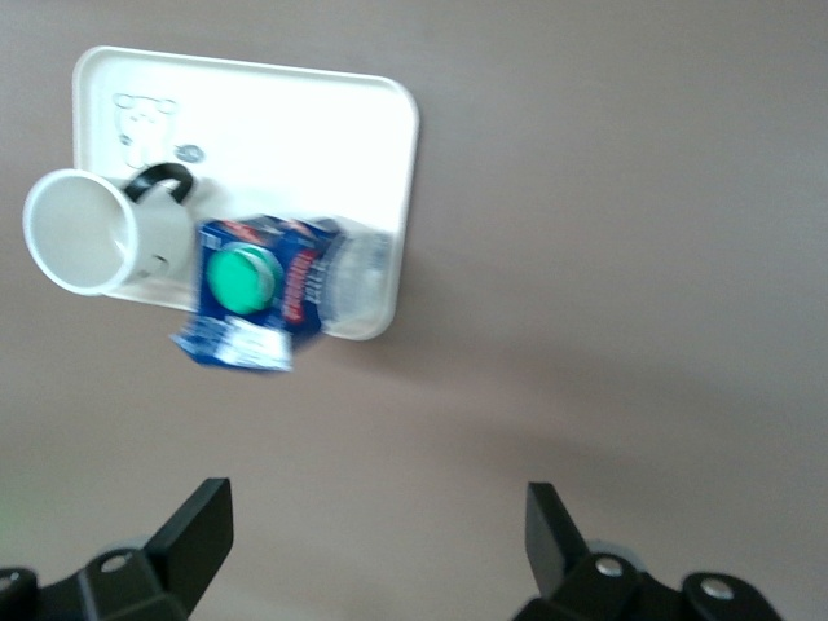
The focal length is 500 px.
Q: If the green cap at <242, 274> is dragged toward the cup, which side of the green cap at <242, 274> trails, right or left?
A) right
B) left
A: A)
Q: If the green cap at <242, 274> and the cup traded places, would the green cap at <242, 274> end up to the right or left of the cup?
A) right
B) left
A: B)
